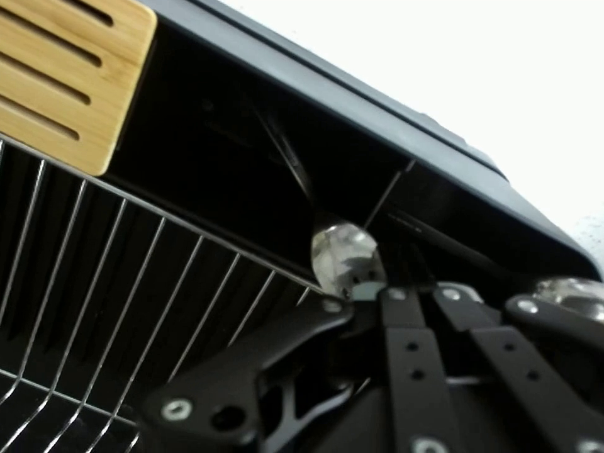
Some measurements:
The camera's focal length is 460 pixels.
(1) Depth of the spot at pixel (474, 111) from the viewer?
Solution: approximately 0.335 m
(2) From where the camera stands, is the spot at pixel (551, 341) or the spot at pixel (363, 306) closer?
Solution: the spot at pixel (551, 341)
(3) Find the distance between the spot at pixel (185, 231) and the camera.
Solution: approximately 0.291 m
(4) whats closer to the camera the spot at pixel (430, 200) or the spot at pixel (203, 369)
Solution: the spot at pixel (203, 369)
(5) camera to the spot at pixel (108, 195) distance pls
Solution: approximately 0.289 m
(6) The spot at pixel (430, 200) and the spot at pixel (108, 195): distance?
Solution: approximately 0.205 m
(7) how far is the spot at pixel (551, 341) from the spot at pixel (363, 306) in real life
Solution: approximately 0.048 m
